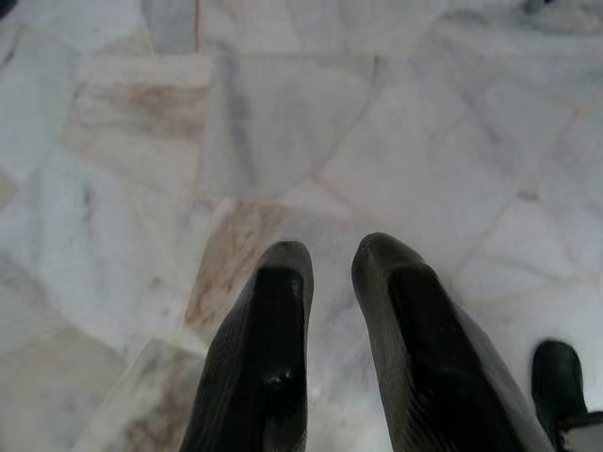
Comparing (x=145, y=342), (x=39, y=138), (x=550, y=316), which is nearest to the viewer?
(x=550, y=316)

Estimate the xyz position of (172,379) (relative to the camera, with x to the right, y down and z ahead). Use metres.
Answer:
(-0.263, 0.303, 0.752)

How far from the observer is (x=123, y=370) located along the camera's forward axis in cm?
77.7

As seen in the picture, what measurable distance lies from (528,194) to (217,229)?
0.598 m

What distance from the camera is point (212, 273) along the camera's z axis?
0.769 m

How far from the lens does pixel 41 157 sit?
0.883m

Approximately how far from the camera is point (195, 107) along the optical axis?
848 mm

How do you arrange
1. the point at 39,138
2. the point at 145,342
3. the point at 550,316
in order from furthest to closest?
the point at 39,138, the point at 145,342, the point at 550,316

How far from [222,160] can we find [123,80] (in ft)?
1.063

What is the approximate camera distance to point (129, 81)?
87.8 cm

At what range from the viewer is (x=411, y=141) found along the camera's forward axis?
0.749 m

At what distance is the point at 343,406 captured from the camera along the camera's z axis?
67.7cm

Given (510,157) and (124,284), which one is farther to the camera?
(124,284)

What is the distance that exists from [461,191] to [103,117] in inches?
31.44

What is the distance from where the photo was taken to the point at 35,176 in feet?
2.889

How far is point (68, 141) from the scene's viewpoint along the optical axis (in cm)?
87.9

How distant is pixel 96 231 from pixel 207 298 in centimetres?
31.0

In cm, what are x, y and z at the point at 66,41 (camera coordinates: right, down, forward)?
(-57.6, -44.5, 90.8)

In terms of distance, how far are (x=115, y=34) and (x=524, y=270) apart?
1.020 m

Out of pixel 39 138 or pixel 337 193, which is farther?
pixel 39 138

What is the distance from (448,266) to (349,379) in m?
0.274

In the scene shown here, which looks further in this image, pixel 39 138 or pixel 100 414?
pixel 39 138

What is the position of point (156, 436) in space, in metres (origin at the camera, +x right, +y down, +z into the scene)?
(-0.292, 0.410, 0.743)
